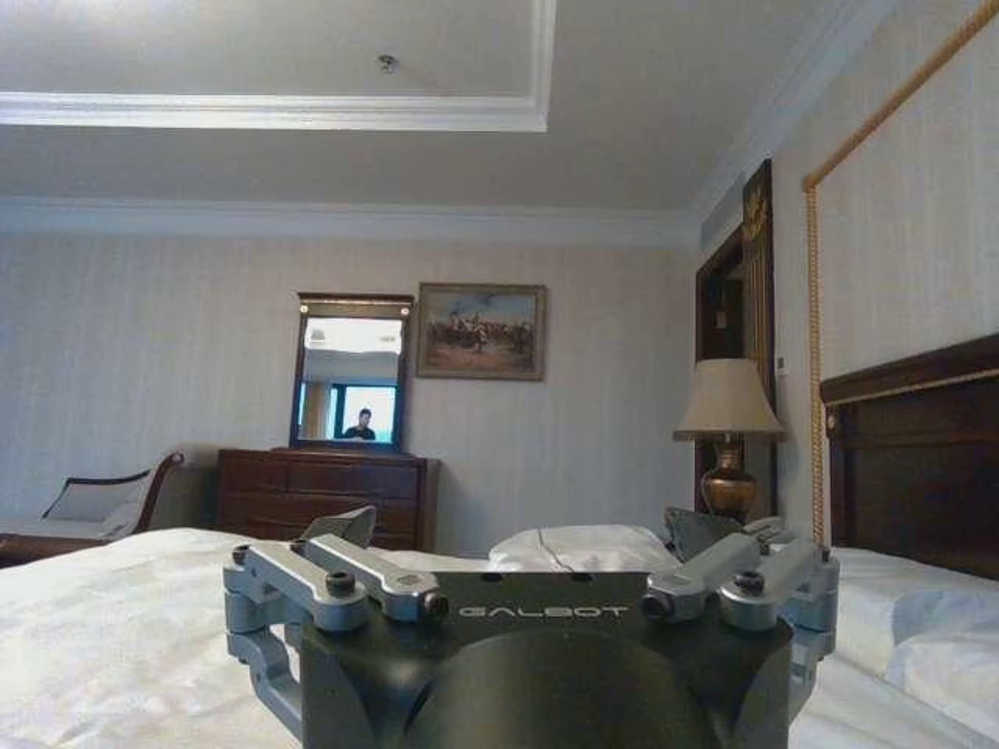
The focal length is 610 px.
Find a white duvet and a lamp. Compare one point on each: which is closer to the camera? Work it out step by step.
White duvet: pixel (116, 659), depth ≈ 74.1 cm
Lamp: pixel (729, 409), depth ≈ 228.1 cm
Compare the depths: 74.1 < 228.1
Answer: white duvet
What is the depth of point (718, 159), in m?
3.170
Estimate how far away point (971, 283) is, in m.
1.407
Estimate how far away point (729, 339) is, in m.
3.557
